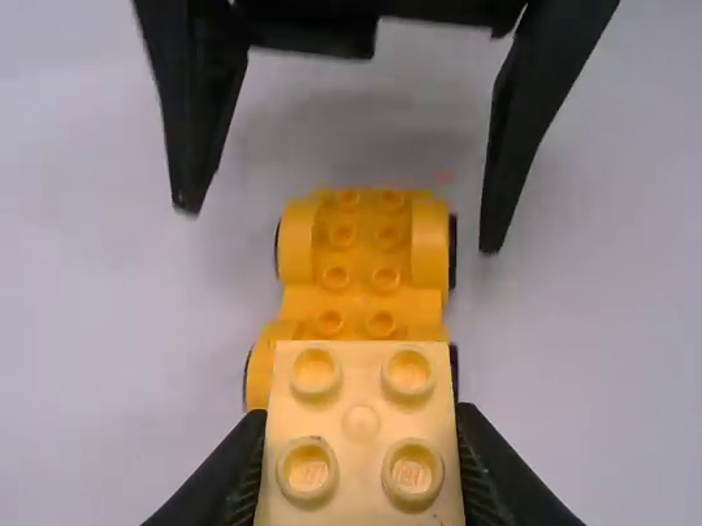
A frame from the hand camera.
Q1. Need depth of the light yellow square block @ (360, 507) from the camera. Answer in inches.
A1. 3.1in from the camera.

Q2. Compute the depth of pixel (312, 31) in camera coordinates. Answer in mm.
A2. 183mm or so.

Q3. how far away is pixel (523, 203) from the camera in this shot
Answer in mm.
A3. About 200mm from the camera.

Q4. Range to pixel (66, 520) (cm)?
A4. It's roughly 15.7cm from the lens.

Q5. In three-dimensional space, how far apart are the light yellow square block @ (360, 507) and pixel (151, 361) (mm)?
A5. Just about 128mm.

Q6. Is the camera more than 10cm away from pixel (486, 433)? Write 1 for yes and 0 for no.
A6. 0

